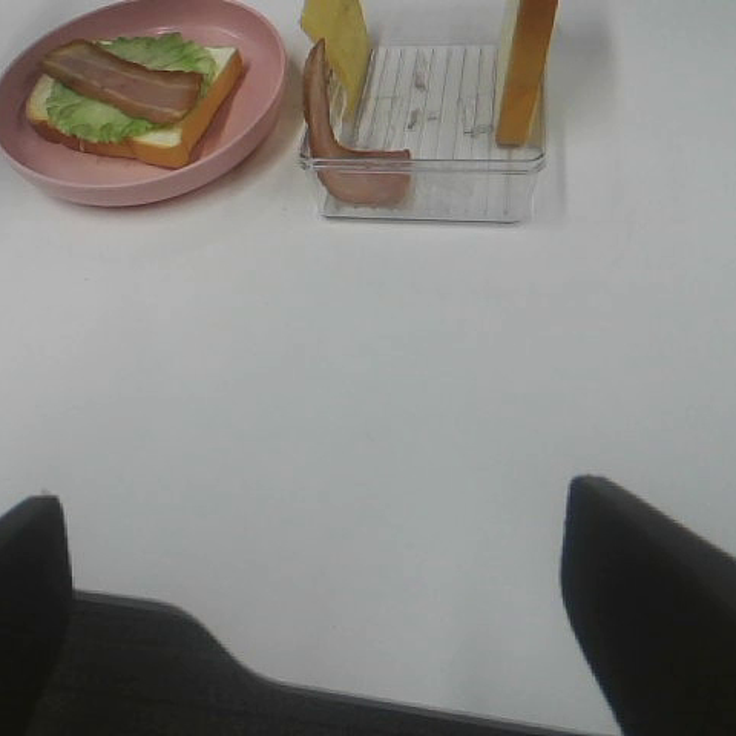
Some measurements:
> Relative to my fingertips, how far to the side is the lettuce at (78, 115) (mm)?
139 mm to the left, roughly.
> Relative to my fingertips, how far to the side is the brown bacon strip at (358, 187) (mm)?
37 mm to the right, roughly.
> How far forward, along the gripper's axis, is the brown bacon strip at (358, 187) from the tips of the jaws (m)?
About 0.337 m, forward only.
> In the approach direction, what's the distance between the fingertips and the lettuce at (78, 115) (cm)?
Looks like 42.2 cm.
